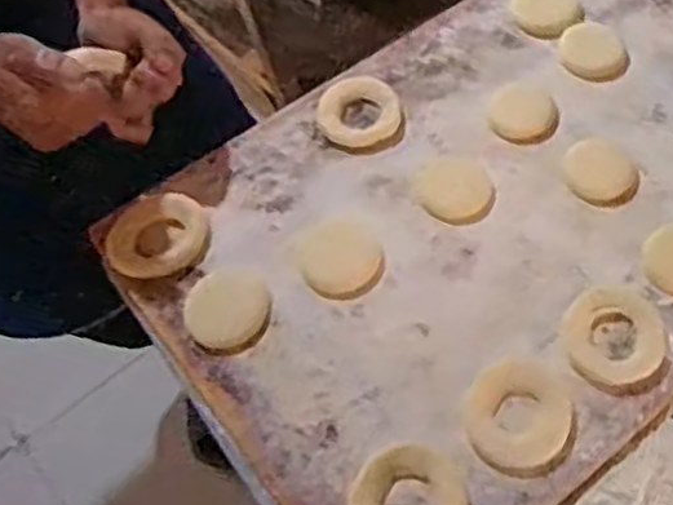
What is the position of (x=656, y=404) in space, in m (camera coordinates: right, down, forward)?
(0.242, 0.117, 0.595)

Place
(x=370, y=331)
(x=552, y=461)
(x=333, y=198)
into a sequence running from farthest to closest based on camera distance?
(x=333, y=198), (x=370, y=331), (x=552, y=461)

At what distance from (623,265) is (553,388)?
0.122 meters

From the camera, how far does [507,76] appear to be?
0.779 m

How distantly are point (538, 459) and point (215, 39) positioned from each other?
1.638 meters

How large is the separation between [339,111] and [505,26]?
18.7 centimetres

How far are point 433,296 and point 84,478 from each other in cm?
131.3

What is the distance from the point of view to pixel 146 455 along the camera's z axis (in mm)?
1784

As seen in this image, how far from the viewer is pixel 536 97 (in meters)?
0.760

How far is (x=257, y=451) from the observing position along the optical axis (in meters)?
0.639

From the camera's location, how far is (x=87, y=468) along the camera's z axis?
1805 mm

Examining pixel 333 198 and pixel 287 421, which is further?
pixel 333 198

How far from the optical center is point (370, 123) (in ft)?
2.549

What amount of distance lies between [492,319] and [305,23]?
1.333 meters

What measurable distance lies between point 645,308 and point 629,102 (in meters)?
0.215

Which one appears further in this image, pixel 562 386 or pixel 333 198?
pixel 333 198

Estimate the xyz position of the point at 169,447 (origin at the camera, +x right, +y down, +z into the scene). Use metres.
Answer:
(-0.305, 0.383, 1.773)

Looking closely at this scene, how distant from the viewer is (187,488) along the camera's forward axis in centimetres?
174.0

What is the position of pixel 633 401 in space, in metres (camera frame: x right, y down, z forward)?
(0.224, 0.113, 0.598)

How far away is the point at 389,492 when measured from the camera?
0.599 meters

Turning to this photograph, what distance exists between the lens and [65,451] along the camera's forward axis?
1.808m

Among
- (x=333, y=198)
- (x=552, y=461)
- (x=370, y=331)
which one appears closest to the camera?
(x=552, y=461)

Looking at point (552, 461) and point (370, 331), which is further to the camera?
point (370, 331)
